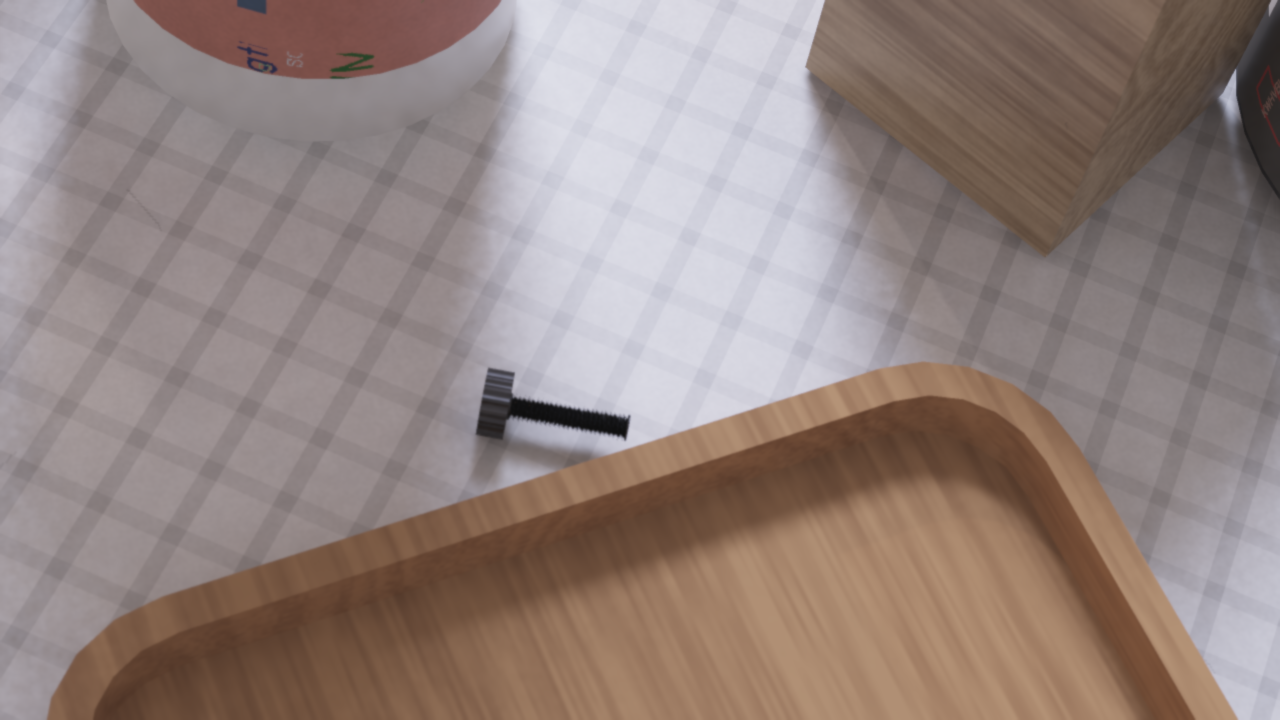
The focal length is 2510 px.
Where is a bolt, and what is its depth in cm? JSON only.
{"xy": [510, 405], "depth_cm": 34.8}
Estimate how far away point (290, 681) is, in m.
0.33
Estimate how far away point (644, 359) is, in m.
0.36
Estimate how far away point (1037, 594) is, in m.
0.35
